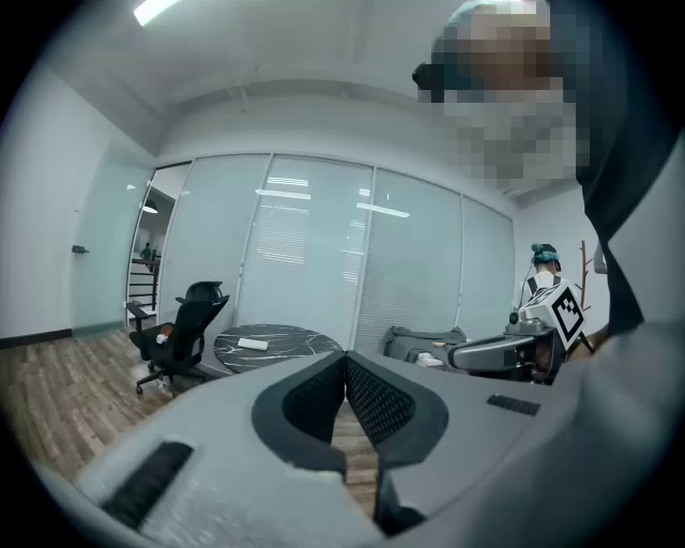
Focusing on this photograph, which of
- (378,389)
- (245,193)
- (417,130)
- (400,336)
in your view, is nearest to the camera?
(378,389)

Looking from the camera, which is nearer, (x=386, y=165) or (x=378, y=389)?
(x=378, y=389)

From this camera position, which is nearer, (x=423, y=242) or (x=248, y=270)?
(x=248, y=270)

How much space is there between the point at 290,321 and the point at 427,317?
1.286m

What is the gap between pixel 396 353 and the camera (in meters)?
1.146

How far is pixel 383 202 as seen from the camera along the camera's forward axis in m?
1.482

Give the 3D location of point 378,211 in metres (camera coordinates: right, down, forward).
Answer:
(0.336, -0.578, 1.469)

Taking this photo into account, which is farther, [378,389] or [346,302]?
[346,302]

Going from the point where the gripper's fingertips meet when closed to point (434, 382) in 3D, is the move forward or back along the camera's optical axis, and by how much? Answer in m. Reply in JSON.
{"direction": "back", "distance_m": 0.054}

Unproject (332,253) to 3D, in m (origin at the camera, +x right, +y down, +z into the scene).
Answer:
(-0.095, -0.165, 1.413)

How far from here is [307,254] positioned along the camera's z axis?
1398mm

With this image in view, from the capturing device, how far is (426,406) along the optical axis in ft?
0.139

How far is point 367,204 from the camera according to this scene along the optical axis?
1.470 meters

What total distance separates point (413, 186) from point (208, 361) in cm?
279.8

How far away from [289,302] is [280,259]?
38.6cm

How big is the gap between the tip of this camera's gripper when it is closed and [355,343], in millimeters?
1384

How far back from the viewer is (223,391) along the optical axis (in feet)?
0.149

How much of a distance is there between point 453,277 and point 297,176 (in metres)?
1.905

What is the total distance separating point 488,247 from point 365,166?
1752mm

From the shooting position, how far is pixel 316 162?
1471 mm

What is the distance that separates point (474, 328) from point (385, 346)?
1121 mm

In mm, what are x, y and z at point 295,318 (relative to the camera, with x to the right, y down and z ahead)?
(-411, 407, 1349)

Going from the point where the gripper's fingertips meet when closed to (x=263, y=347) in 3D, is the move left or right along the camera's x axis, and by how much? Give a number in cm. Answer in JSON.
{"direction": "left", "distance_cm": 44.6}

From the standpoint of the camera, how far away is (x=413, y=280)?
1.452 m

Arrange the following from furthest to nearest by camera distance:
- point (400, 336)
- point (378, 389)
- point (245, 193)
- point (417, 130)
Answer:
point (417, 130) → point (245, 193) → point (400, 336) → point (378, 389)

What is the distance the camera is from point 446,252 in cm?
151.1

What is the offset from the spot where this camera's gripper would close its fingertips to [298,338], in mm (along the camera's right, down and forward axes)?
(-324, 418, 956)
